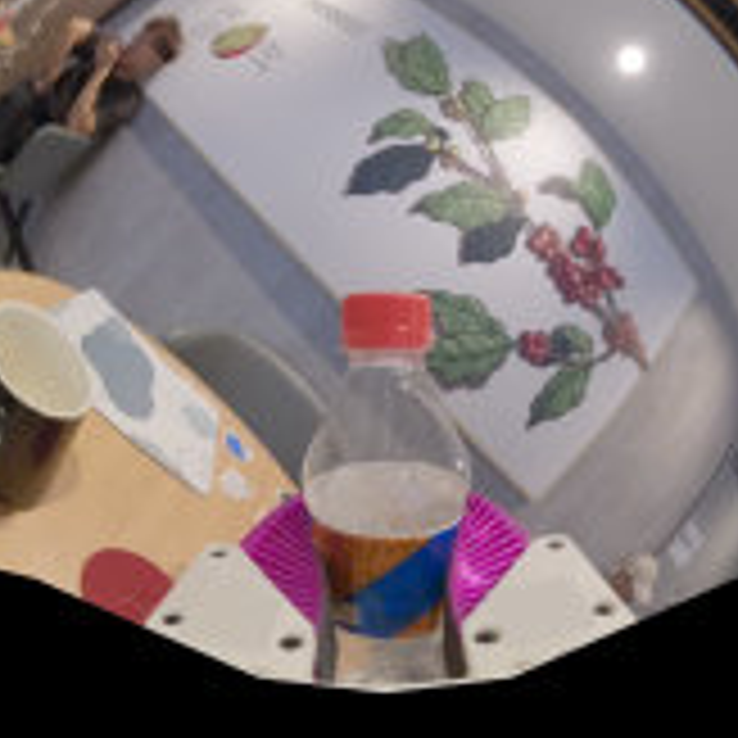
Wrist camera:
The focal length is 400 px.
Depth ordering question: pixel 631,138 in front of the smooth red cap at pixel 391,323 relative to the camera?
No
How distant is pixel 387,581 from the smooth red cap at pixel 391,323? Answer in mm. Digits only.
78
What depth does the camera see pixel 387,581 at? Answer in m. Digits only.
0.108
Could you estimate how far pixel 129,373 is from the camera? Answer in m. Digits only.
0.423
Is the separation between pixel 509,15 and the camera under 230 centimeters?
Yes
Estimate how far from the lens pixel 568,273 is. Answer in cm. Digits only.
126.6
